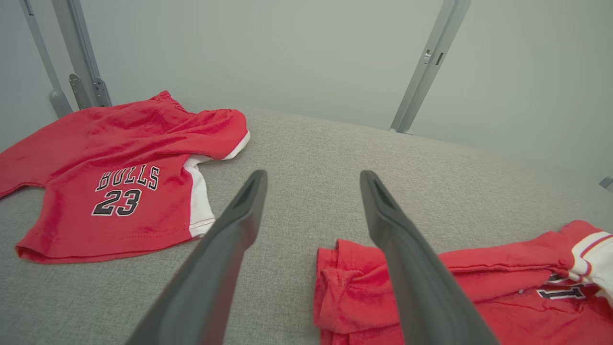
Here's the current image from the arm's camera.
| pixel (154, 121)/pixel (373, 195) farther from lens | Pixel (154, 121). |
| pixel (63, 181) distance from viewpoint | 9.1 in. |
| range to pixel (67, 203) | 8.5 in. |
| farther target (pixel (71, 199), pixel (69, 130)) | Pixel (69, 130). |
| pixel (438, 245) observed depth | 10.1 in. |
| measured distance pixel (63, 181) to pixel (71, 199) | 1.1 in. |
